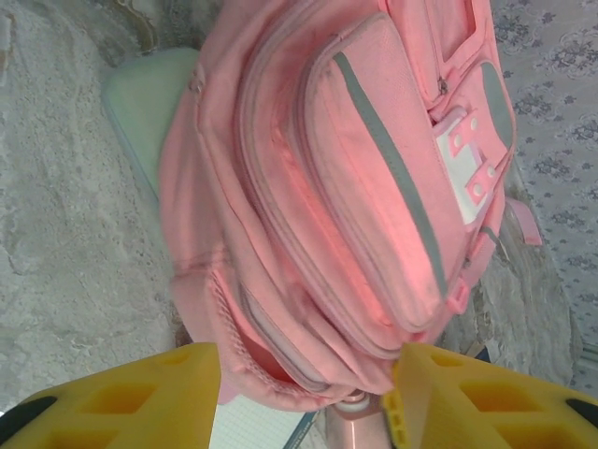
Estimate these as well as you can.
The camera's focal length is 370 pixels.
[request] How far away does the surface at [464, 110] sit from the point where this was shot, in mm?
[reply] 340 mm.
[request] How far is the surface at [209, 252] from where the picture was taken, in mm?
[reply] 197 mm.
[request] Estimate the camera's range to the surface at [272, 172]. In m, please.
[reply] 0.196 m.
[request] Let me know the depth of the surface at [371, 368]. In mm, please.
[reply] 258 mm.
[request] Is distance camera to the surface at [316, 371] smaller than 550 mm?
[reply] Yep.
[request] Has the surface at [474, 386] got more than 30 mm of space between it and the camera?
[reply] Yep.
